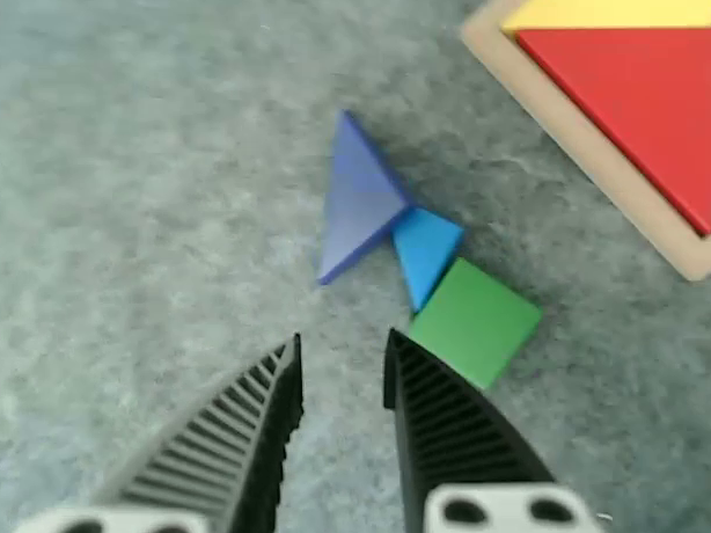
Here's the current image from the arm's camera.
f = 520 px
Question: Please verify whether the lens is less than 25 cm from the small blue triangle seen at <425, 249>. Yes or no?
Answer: Yes

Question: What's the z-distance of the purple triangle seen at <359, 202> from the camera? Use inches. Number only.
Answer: 7.7

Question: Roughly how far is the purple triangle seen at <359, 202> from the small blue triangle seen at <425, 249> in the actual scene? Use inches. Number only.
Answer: 1.2

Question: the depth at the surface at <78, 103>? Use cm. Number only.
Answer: 24.1

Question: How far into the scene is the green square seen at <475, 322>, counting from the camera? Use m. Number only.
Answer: 0.187

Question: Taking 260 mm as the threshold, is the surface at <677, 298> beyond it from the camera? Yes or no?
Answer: No

